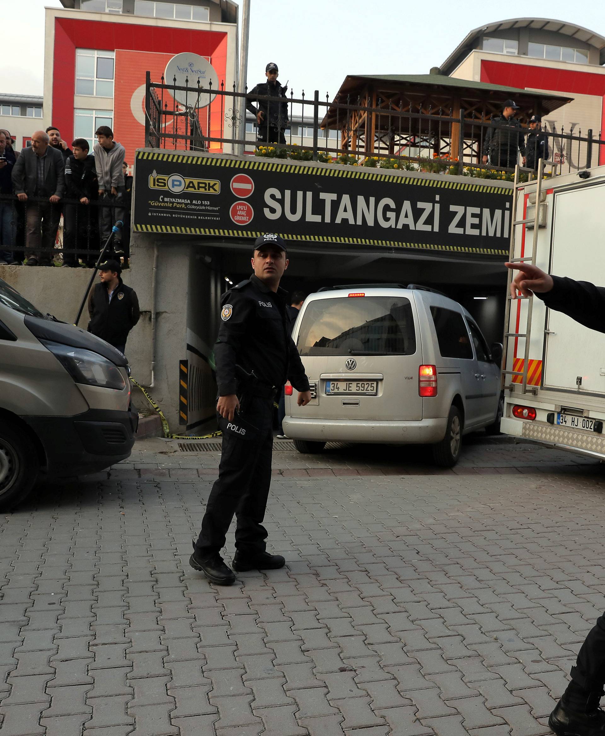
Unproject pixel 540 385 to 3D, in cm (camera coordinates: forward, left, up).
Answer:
(790, -248, -18)

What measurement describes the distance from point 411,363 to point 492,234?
189 inches

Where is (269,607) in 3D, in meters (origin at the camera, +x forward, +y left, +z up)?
(3.94, 0.17, -1.24)

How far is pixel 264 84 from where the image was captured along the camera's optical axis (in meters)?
11.9

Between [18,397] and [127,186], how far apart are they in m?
5.88

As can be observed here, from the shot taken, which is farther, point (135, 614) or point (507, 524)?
point (507, 524)

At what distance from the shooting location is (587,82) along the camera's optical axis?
41.4m

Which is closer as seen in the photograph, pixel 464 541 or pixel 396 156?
pixel 464 541

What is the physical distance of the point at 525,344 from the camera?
318 inches

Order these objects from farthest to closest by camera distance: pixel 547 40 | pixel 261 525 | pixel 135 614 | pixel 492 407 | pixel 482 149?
pixel 547 40 → pixel 482 149 → pixel 492 407 → pixel 261 525 → pixel 135 614

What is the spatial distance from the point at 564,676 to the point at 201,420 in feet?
30.7

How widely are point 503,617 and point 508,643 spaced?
13.7 inches

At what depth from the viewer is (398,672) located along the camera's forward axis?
318 cm

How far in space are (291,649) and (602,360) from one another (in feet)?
16.2

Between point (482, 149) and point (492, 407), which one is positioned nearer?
point (492, 407)

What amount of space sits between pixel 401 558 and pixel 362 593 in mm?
757

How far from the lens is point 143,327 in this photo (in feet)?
34.4

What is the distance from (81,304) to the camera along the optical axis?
10328 mm

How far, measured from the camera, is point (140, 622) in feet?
12.0

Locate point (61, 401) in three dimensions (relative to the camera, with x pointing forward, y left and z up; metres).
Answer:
(5.89, 1.87, -0.26)

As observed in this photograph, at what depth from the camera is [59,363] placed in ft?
19.4

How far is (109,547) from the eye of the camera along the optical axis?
196 inches

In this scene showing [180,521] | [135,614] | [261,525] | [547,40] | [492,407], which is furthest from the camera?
[547,40]
